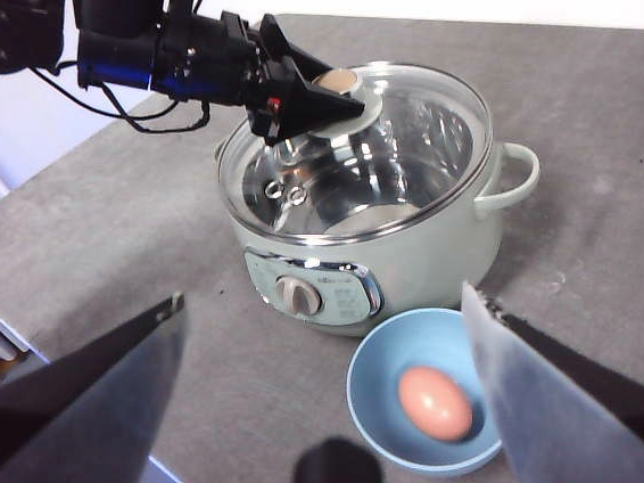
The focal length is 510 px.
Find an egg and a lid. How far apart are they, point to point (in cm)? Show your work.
Egg: pixel (435, 403), depth ≈ 35.6 cm
Lid: pixel (412, 154), depth ≈ 51.7 cm
Offset in the image plane ≈ 19.0 cm
Depth offset = 51.7 - 35.6 = 16.1 cm
Distance = √(offset in the image plane² + depth offset²) = √(19.0² + 16.1²) = 24.9 cm
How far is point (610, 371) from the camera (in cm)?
9.3
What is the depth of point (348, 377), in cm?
36.9
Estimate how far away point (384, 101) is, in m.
0.498
